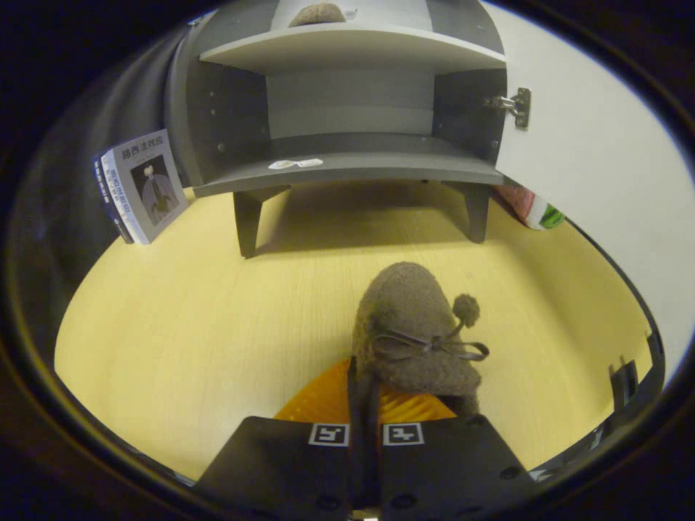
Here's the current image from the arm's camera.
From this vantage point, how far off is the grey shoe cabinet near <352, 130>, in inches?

17.8in

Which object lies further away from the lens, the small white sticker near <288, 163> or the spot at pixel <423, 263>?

the spot at pixel <423, 263>

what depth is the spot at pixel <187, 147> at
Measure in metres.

0.159m

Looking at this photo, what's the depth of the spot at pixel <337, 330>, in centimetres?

21.7cm

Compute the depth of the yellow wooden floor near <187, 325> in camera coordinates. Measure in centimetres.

21.9cm

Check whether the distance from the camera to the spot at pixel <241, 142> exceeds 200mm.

yes

